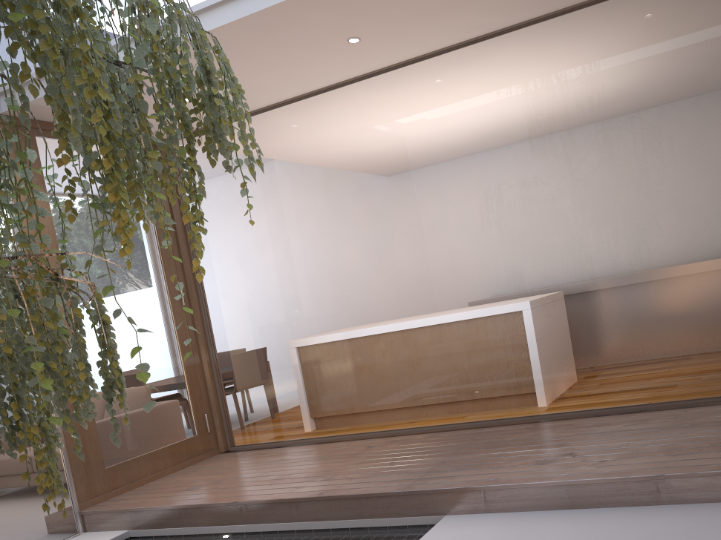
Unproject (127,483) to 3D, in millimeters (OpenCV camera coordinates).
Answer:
(-1472, 1435, 4690)

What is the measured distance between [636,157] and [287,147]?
250cm

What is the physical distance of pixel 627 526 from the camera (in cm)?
227

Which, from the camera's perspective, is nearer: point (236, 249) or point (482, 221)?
point (482, 221)

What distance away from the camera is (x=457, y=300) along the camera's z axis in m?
4.13

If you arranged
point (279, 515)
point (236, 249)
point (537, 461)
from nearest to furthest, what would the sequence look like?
point (537, 461), point (279, 515), point (236, 249)

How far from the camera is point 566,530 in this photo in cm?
240

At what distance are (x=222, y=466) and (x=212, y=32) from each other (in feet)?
9.34

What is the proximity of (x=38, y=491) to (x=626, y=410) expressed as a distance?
2.85 metres

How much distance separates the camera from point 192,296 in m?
5.36

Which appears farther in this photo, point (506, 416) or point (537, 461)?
point (506, 416)

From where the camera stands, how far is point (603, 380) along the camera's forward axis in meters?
3.58

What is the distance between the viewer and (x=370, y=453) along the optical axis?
160 inches

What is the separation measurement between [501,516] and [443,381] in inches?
59.9

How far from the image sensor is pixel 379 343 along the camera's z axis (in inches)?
177

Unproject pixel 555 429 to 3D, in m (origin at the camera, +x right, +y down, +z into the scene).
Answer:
(1.13, 0.94, 3.50)

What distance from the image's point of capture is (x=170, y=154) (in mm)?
1665

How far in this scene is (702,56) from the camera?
10.5 feet

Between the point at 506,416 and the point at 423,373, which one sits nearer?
the point at 506,416

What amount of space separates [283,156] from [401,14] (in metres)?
1.60

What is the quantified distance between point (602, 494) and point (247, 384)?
3.25 metres

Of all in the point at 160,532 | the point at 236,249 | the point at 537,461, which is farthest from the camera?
the point at 236,249

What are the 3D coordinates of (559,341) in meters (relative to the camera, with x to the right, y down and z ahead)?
(1.22, 0.44, 3.74)
